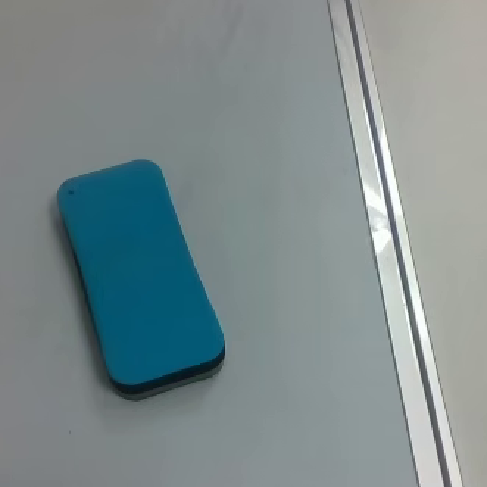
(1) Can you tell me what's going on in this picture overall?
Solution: A blue eraser with a dark edge and a grey underside rests on a smooth, pale grey surface that looks like a whiteboard. A shiny silver strip runs along the right side, with a plain pale area beyond it. Nothing else is lying around.
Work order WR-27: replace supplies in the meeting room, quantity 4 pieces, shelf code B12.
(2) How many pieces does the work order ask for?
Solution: The work order asks for 4 pieces.
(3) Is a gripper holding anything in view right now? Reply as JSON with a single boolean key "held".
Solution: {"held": false}
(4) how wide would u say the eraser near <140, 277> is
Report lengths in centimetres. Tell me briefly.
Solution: I'd estimate 5.4 centimeters.
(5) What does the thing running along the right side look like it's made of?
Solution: It looks like shiny metal, possibly aluminium.
